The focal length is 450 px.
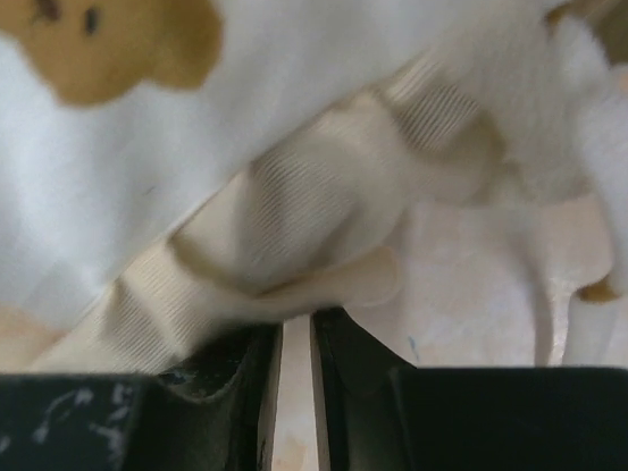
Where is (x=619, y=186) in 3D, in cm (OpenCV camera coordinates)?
(5.1, -0.8, 7.4)

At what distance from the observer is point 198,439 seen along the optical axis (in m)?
0.048

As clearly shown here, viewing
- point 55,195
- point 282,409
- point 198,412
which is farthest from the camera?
point 282,409

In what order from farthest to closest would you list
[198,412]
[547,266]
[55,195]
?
[547,266], [55,195], [198,412]

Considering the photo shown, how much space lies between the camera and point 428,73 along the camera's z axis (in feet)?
0.209

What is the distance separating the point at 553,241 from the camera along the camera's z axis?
174 millimetres

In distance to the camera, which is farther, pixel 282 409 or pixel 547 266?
pixel 282 409

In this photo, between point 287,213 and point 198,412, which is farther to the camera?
point 287,213

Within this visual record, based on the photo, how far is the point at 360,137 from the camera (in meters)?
0.069

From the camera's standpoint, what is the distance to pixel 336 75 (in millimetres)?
64

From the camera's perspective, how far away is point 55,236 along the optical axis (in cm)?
6.9

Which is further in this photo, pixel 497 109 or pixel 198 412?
pixel 497 109

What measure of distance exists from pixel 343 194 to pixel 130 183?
0.108 ft

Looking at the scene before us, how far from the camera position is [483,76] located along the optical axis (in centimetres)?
6.5

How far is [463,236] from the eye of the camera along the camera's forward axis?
0.601 feet

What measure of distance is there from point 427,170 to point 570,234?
12.6cm

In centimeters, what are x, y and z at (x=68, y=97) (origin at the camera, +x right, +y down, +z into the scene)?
(-3.3, -1.8, 5.8)

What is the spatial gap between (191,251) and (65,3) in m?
0.038

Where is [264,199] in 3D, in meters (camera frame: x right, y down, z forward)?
(-0.008, -0.006, 0.071)

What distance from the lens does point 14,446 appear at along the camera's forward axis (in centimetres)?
3.0

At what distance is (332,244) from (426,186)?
0.019 meters

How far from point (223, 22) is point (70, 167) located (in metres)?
0.030
